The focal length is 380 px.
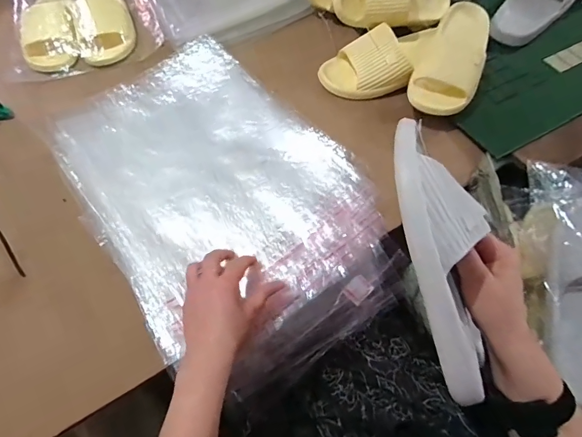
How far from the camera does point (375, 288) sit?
0.52 metres

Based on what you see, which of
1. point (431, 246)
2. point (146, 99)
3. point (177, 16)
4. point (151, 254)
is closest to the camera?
point (431, 246)

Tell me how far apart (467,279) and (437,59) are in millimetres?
414

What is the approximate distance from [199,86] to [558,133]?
60.7cm

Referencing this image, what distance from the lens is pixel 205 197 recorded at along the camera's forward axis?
560mm

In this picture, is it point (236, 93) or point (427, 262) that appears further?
point (236, 93)

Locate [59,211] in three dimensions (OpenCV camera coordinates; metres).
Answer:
(-0.413, -0.012, 0.675)

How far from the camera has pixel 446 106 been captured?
619 mm

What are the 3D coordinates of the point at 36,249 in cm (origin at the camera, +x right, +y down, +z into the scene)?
(-42.3, 5.2, 62.7)

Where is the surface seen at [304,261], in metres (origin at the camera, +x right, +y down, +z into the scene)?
(0.018, 0.058, 0.511)

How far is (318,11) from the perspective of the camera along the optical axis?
756 millimetres

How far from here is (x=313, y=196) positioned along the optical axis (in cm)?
54.9

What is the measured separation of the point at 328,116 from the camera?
2.098 ft

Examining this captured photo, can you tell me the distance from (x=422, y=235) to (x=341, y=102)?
39.8cm

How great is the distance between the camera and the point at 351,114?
628 mm

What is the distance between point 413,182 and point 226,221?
29.0 centimetres

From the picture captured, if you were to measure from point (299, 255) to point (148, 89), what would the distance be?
0.39 metres

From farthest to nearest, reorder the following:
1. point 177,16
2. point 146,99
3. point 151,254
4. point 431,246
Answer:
point 177,16 > point 146,99 > point 151,254 > point 431,246

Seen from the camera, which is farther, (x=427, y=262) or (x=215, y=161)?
(x=215, y=161)

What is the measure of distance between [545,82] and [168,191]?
0.73m

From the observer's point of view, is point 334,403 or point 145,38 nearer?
point 334,403

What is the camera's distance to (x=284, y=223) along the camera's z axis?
1.755ft

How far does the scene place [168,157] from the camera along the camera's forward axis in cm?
59.0
